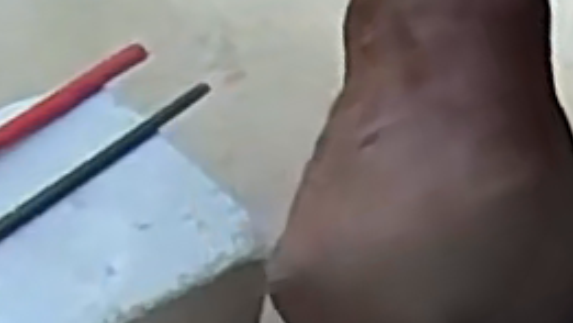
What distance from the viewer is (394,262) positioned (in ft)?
0.880

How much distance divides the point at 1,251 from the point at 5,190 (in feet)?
0.093

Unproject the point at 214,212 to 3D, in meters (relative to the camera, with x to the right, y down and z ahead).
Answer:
(-0.028, 0.020, 0.489)

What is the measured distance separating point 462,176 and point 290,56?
421 millimetres

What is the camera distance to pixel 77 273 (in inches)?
17.97

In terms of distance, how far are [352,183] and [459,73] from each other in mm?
37

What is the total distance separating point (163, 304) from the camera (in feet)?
1.489

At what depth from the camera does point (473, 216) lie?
275mm

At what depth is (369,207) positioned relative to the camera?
278 millimetres

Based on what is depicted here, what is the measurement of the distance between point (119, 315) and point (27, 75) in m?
0.260

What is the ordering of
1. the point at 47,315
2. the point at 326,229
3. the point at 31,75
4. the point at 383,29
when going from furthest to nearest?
the point at 31,75 → the point at 47,315 → the point at 383,29 → the point at 326,229

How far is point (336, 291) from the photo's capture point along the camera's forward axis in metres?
0.269

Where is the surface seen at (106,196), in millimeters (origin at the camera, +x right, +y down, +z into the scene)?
(-70, 14, 487)

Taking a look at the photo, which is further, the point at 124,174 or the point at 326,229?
the point at 124,174

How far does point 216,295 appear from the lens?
47.8cm

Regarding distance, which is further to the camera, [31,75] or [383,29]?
[31,75]

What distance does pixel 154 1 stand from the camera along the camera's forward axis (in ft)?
2.342

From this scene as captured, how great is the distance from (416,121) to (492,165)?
0.022 meters

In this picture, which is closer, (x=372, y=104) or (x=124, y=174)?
(x=372, y=104)

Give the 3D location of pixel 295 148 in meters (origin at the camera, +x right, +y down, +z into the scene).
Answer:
(0.004, -0.007, 0.644)

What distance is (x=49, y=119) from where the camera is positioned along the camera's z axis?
507mm

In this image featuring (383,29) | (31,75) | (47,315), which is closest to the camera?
(383,29)

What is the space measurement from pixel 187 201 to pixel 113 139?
44mm
